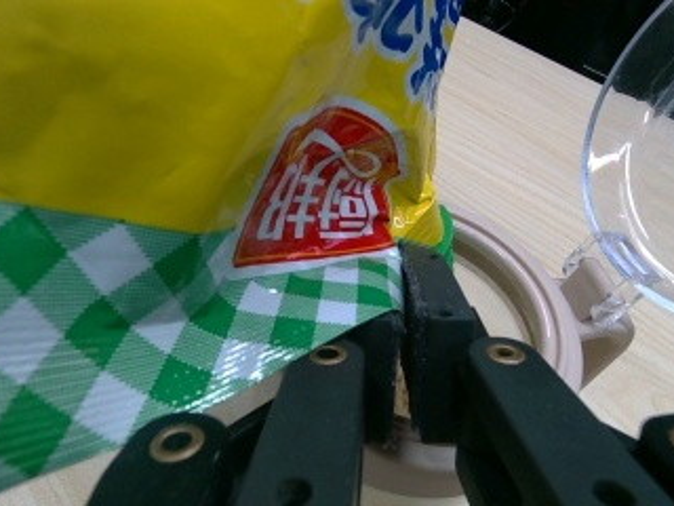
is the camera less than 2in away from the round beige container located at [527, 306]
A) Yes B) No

B

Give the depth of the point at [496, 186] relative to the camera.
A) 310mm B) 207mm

A

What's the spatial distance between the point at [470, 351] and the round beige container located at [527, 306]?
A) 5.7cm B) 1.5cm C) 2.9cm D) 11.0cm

A

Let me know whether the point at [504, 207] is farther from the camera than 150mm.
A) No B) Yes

B

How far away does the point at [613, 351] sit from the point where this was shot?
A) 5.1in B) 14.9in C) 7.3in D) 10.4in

A

